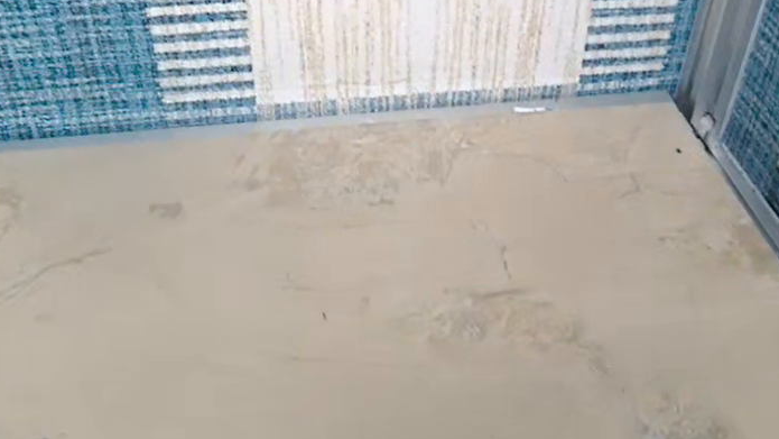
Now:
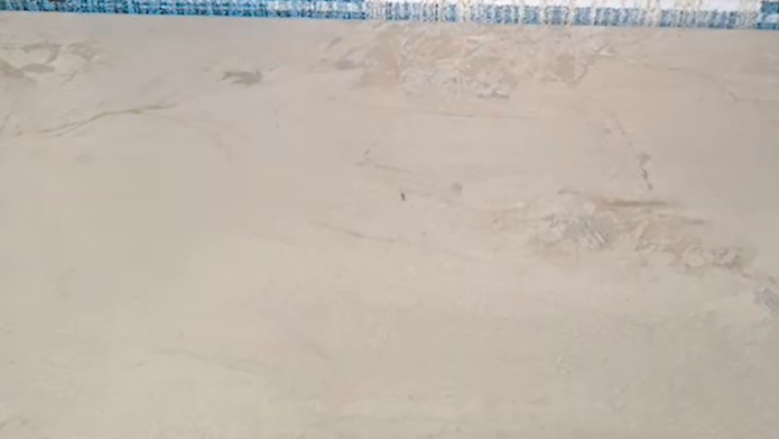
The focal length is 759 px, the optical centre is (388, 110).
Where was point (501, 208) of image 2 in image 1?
[401, 314]
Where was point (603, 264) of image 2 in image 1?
[482, 353]
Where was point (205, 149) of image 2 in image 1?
[149, 293]
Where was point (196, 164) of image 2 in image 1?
[145, 309]
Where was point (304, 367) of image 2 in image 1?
out of view
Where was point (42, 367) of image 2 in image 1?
out of view
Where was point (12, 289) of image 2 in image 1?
out of view
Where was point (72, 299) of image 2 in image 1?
out of view
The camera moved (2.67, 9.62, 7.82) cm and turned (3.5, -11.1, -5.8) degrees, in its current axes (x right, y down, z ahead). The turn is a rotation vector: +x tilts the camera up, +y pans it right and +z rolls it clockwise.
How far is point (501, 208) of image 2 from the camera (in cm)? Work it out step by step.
In image 1: (401, 314)
Lens distortion: small, but non-square pixels can throw off triangulation
Depth ≈ 33.0 cm
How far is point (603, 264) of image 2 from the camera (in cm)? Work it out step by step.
In image 1: (482, 353)
Lens distortion: small, but non-square pixels can throw off triangulation
Depth ≈ 30.3 cm
